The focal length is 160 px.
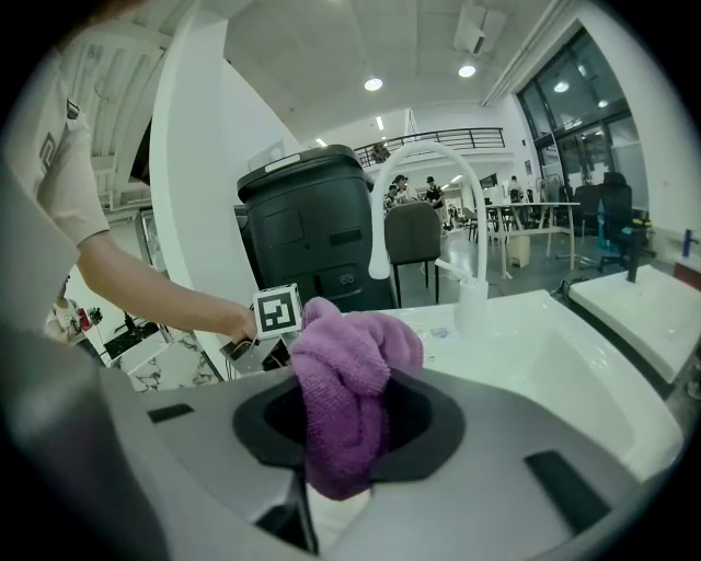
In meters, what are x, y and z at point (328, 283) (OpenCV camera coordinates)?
(-0.088, 0.024, 0.620)

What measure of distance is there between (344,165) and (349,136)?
4.410 meters

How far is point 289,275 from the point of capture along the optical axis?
0.619m

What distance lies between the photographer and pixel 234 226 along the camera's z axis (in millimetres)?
515

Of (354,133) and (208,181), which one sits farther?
(354,133)

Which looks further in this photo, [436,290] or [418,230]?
[436,290]

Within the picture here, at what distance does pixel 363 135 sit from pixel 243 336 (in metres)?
4.975

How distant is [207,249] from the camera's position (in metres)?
0.412

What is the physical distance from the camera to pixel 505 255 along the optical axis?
1281 mm

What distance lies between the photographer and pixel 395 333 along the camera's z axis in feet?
0.345

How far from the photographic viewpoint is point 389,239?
1.061 m

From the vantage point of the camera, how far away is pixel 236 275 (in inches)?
20.05

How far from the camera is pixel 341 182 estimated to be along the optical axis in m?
0.534

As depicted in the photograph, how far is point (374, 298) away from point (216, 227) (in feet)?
2.031

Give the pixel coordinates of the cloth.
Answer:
(345,385)

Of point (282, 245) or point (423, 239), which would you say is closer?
point (282, 245)

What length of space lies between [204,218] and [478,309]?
75.2cm

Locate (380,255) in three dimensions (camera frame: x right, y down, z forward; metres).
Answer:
(0.038, -0.027, 0.211)
